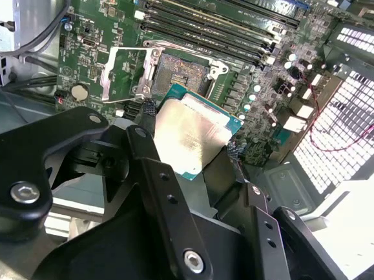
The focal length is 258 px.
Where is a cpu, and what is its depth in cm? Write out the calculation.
Location: (193, 132)
Endpoints: (156, 115), (218, 152)
Span in pixels = √((218 − 156)² + (152 − 115)²) = 72 px
Real span ≈ 4.2 cm
Depth = focal length × real span ÷ span in pixels = 258 × 4.2 ÷ 72 = 15.1 cm
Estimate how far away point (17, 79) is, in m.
0.329
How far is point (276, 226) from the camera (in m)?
0.095
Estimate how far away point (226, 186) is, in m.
0.130
